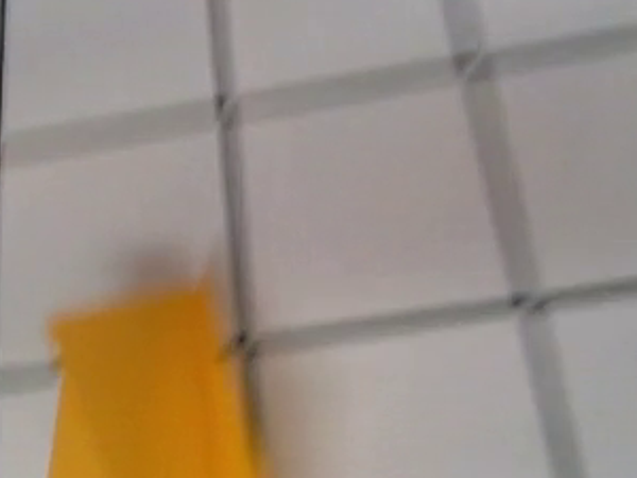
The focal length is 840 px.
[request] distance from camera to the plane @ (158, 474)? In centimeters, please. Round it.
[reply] 27 cm
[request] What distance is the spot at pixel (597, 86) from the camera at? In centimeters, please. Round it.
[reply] 33 cm
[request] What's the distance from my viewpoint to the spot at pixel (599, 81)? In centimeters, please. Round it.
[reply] 33 cm
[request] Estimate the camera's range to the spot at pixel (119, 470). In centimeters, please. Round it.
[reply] 27 cm
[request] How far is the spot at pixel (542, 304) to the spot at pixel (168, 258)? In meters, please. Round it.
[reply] 0.14 m
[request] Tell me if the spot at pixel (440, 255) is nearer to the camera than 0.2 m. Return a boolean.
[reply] false
